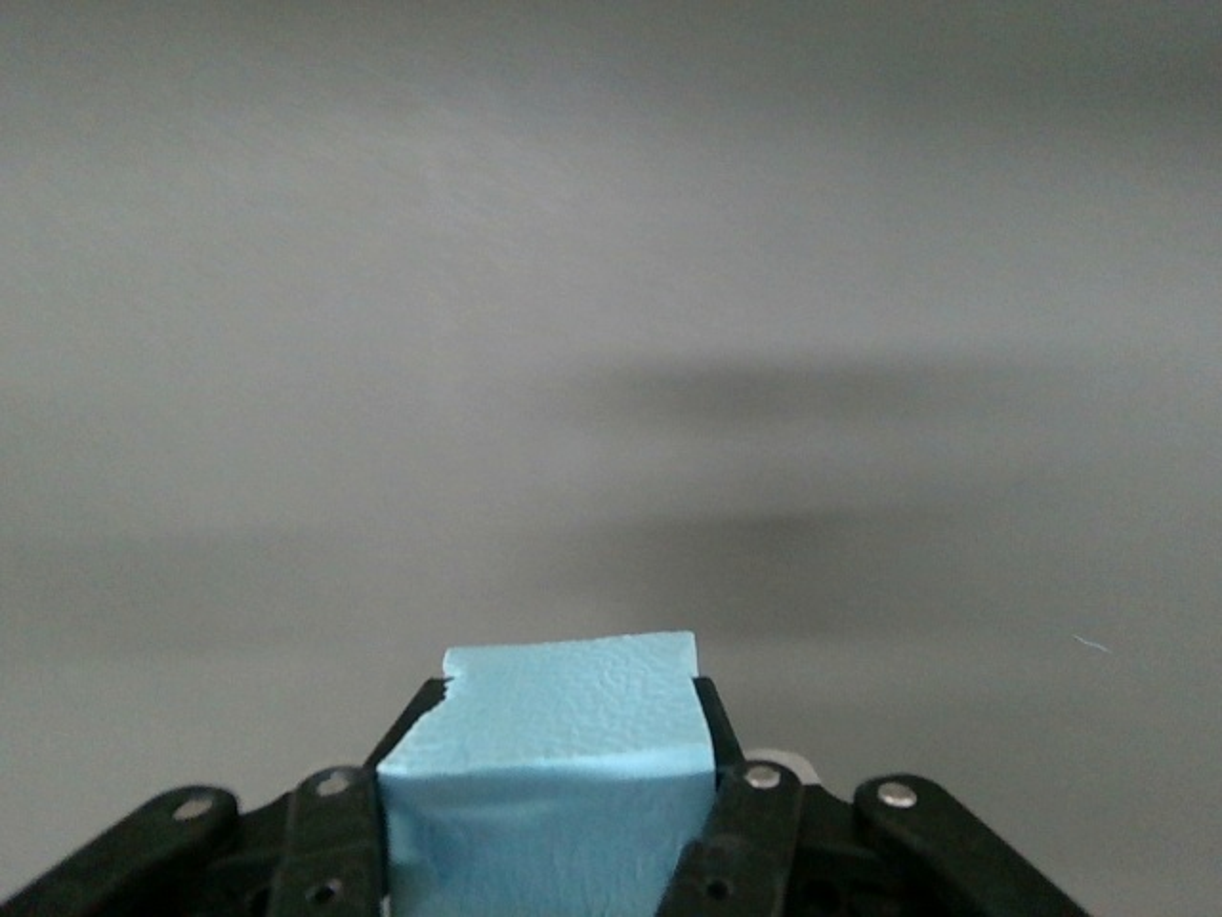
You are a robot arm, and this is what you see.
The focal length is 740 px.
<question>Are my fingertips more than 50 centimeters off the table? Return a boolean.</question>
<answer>False.</answer>
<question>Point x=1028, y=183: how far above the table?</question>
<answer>Its height is 0.0 centimeters.</answer>
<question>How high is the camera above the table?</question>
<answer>It's 36.6 centimeters up.</answer>
